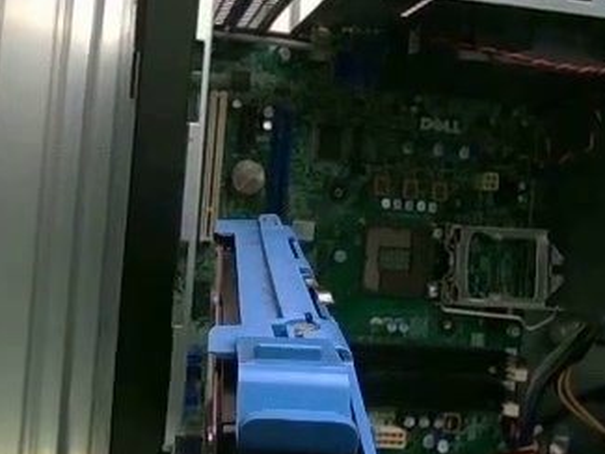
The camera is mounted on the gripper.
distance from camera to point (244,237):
21.5cm
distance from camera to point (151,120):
26.4cm
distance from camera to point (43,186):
42.4cm
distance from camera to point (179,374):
27.5cm
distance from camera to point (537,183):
47.3cm
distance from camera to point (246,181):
42.7cm
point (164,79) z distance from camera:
26.4cm
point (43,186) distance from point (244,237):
25.1cm
